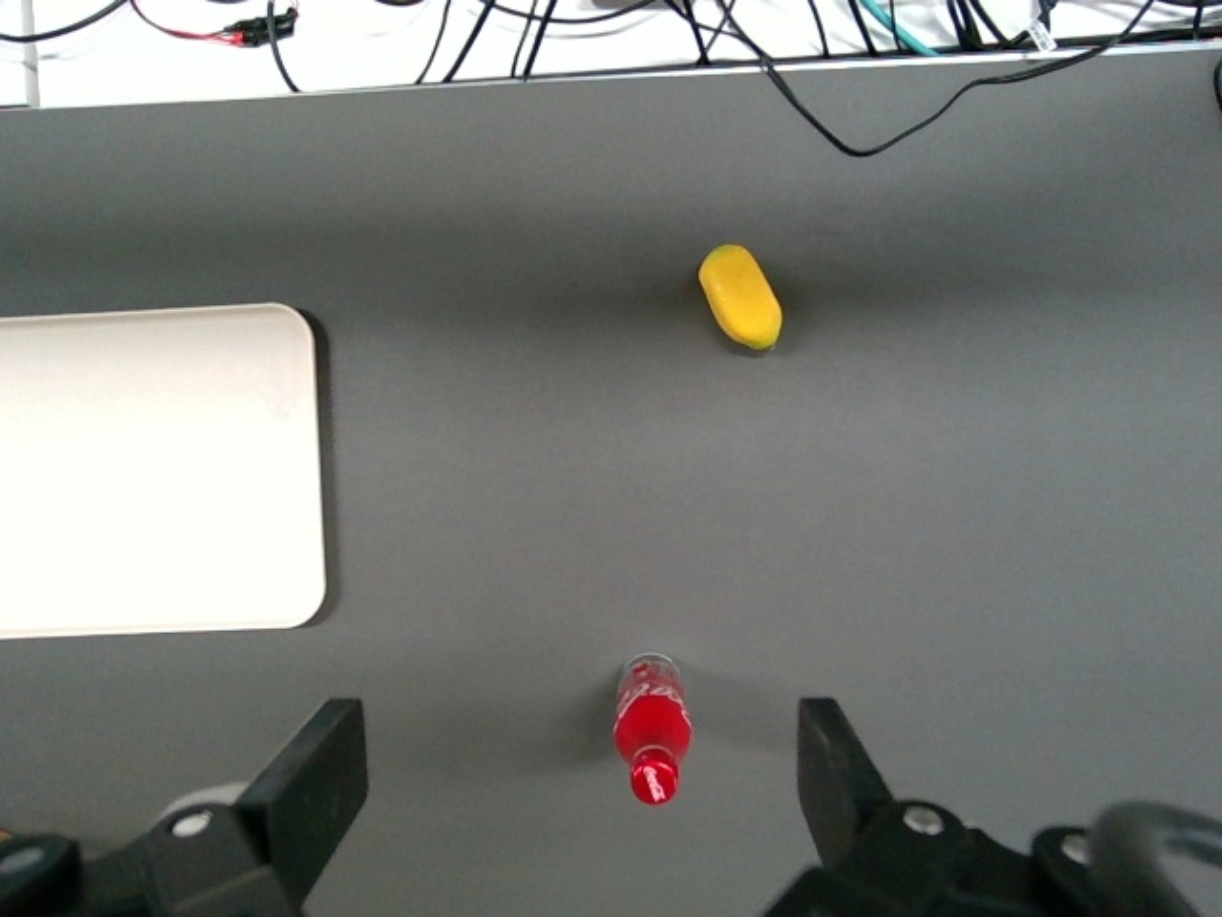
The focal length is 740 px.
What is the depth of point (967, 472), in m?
0.597
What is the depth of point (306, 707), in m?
0.610
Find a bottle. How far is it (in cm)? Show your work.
Position in the image: (652, 715)
Edges: (613, 729), (690, 729)
Apparent size = 690 - 613 = 77 px
True size ≈ 5.0 cm
Distance from the camera = focal length * true size / apparent size = 740 * 5.0 / 77 = 48.1 cm
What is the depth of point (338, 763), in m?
0.129
